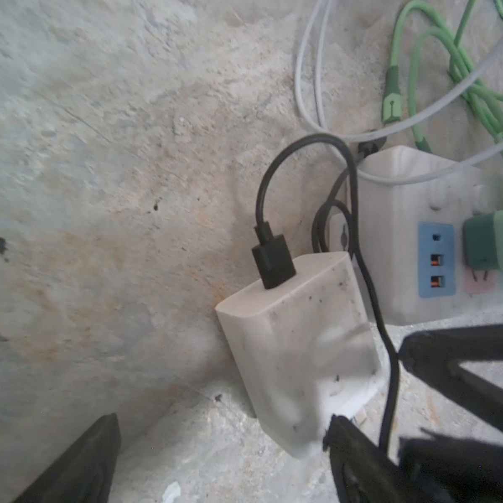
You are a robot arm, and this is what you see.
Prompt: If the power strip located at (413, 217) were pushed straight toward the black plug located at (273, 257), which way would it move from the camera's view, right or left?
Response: Left

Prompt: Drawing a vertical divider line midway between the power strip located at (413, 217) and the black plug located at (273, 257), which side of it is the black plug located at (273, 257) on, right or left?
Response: Left

